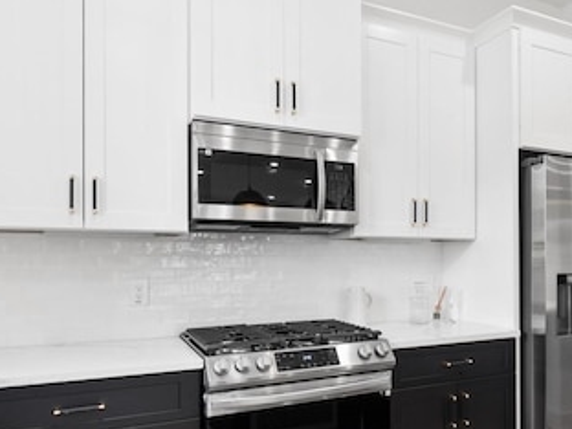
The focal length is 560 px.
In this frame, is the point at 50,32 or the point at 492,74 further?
the point at 492,74

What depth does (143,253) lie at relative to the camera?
274 centimetres

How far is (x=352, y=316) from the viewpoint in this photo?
2.99m

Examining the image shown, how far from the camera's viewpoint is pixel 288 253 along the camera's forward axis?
3004mm

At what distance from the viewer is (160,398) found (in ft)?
6.77

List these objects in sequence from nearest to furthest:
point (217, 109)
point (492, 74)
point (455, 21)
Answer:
point (217, 109), point (492, 74), point (455, 21)

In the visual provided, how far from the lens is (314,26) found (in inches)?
106

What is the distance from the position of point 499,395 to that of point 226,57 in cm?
208

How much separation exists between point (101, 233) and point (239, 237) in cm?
63

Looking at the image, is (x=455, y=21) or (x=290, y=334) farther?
(x=455, y=21)

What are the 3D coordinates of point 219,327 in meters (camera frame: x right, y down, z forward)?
(-0.31, 0.55, 2.73)

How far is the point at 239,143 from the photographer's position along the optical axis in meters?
2.53

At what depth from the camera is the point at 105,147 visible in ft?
7.94

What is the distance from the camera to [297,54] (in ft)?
8.73

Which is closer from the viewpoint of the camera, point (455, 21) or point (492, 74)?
point (492, 74)

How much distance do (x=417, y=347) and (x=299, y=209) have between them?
84 cm

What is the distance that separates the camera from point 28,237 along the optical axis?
102 inches

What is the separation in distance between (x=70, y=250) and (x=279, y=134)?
1.06m

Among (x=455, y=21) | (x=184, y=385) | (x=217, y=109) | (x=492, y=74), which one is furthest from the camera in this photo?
(x=455, y=21)

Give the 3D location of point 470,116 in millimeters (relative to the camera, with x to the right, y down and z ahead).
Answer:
(1072, -565, 3184)

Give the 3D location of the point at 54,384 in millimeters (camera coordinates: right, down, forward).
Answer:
(-754, 569, 1952)

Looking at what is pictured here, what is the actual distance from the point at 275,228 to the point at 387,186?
66 cm

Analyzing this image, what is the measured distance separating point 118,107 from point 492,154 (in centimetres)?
191
